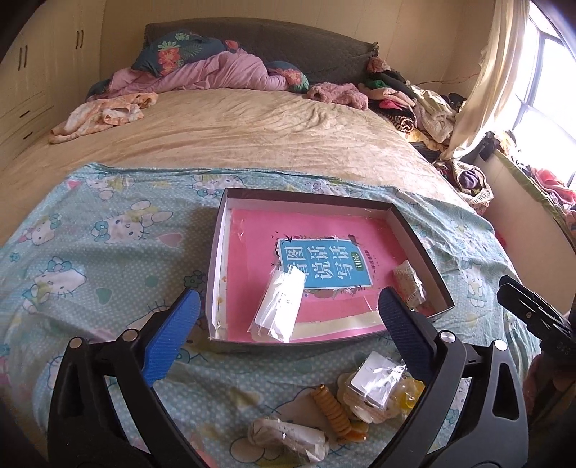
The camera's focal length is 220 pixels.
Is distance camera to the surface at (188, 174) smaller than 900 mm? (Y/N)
Y.
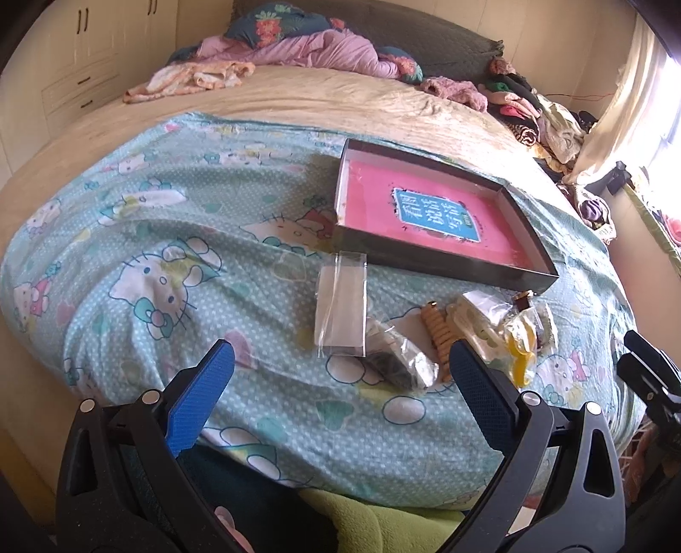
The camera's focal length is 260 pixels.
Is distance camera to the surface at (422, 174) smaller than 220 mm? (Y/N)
N.
